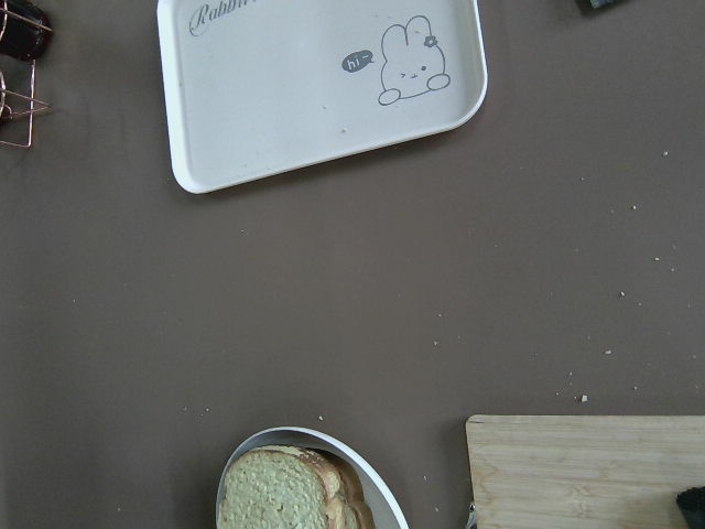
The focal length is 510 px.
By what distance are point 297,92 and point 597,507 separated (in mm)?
392

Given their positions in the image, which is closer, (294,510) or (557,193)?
(557,193)

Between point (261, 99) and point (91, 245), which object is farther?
point (91, 245)

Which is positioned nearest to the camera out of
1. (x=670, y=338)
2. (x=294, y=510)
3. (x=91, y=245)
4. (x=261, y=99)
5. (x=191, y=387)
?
(x=670, y=338)

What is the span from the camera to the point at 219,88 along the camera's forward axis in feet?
1.598

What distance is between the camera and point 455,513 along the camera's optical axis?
0.387m

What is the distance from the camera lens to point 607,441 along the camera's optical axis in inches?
12.98

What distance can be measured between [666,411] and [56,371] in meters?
0.609

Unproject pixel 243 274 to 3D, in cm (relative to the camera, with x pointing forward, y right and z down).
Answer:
(47.5, -10.3, 1.1)

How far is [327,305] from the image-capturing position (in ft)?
1.432

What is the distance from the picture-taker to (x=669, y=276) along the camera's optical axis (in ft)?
1.076

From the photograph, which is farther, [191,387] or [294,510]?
[191,387]

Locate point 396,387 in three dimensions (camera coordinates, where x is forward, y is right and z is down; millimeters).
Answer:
(409, 34, 100)

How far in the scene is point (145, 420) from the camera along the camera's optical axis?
529mm

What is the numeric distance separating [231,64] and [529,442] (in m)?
0.412

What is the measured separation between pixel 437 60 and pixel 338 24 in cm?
9.8

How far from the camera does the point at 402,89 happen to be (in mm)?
406

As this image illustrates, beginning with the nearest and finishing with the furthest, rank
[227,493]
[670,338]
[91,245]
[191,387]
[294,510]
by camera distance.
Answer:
[670,338] → [294,510] → [227,493] → [191,387] → [91,245]

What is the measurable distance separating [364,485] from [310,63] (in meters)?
0.353

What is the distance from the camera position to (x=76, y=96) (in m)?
0.580

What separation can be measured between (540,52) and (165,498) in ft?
1.734

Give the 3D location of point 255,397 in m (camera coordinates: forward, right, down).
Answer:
(0.469, -0.091, 0.124)

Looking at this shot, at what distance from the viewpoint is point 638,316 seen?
0.336 meters
